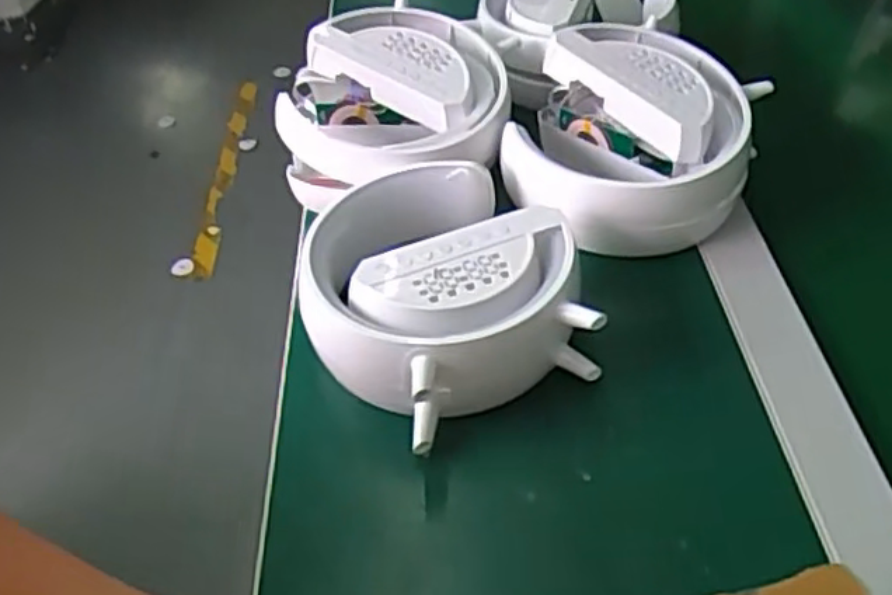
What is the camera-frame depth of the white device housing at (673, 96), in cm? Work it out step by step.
Opposite edges: (500, 140), (752, 140)
Actual size parallel to the image plane ≈ 16.2 cm
Apparent size = 752 - 500 = 252 px
Focal length ≈ 890 px
Depth = focal length × actual size / apparent size = 890 × 16.2 / 252 = 57.2 cm
